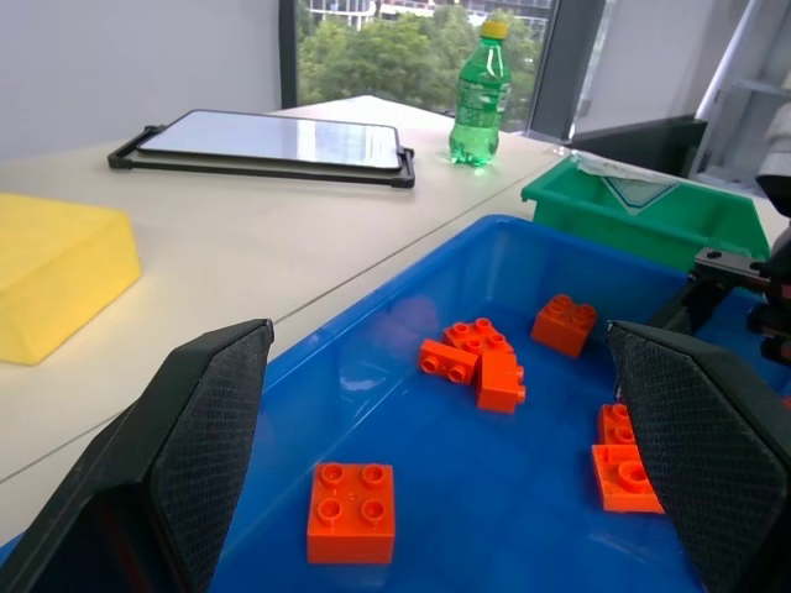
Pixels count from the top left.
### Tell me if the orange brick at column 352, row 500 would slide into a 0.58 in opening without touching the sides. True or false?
false

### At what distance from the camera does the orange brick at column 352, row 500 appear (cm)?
From the lens, the orange brick at column 352, row 500 is about 18.0 cm away.

